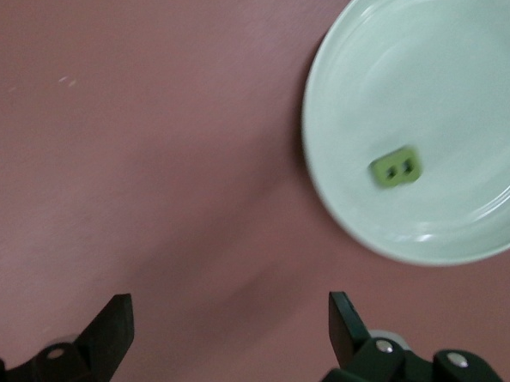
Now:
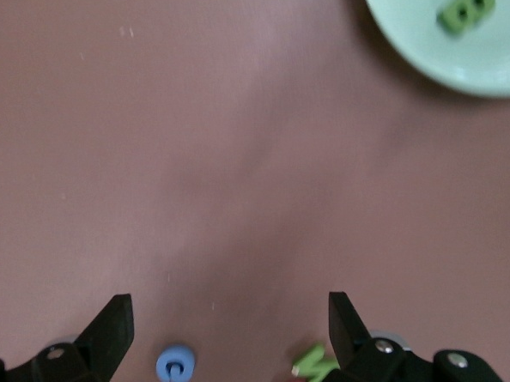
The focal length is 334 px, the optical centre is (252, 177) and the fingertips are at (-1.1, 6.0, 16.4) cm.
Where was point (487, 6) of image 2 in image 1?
[413, 175]
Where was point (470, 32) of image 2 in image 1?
[395, 189]
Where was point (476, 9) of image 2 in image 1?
[404, 175]
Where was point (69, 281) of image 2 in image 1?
out of view
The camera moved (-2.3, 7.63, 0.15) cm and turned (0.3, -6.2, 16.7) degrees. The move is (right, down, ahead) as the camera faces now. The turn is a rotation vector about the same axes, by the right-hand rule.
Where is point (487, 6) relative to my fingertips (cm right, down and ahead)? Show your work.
In image 1: (413, 175)
Lens distortion: small
With the camera's turn undone = (413, 175) rotated by (-0.3, 6.2, -16.7) degrees = (452, 122)
Shift in y = 122 - 6 = 116 px
Pixels from centre = 122 - 177 = -55 px
Depth = (focal length * move down - pixels from centre * move ahead) / shift = (334 * 7.63 - (-55) * 0.15) / 116 = (2548.42 - (-8.25)) / 116 = 2556.67 / 116 = 22.0 cm
Right of the camera: about 15.6 cm
Down from the camera: about -11.4 cm
Offset = (right, down, depth) - fingertips = (15.6, -11.4, 22.0) - (-1.1, 6.0, 16.4) = (16.7, -17.4, 5.6) cm
Between the fingers? no
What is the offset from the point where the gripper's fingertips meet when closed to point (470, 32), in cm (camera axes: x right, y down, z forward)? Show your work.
In image 1: (395, 189)
Lens distortion: small
With the camera's turn undone = (395, 189) rotated by (-0.3, 6.2, -16.7) degrees = (437, 142)
Shift in y = 142 - 32 = 110 px
Pixels from centre = 142 - 177 = -35 px
Depth = (focal length * move down - pixels from centre * move ahead) / shift = (334 * 7.63 - (-35) * 0.15) / 110 = (2548.42 - (-5.25)) / 110 = 2553.67 / 110 = 23.2 cm
Right of the camera: about 15.3 cm
Down from the camera: about -10.3 cm
Offset = (right, down, depth) - fingertips = (15.3, -10.3, 23.2) - (-1.1, 6.0, 16.4) = (16.4, -16.3, 6.8) cm
Between the fingers? no
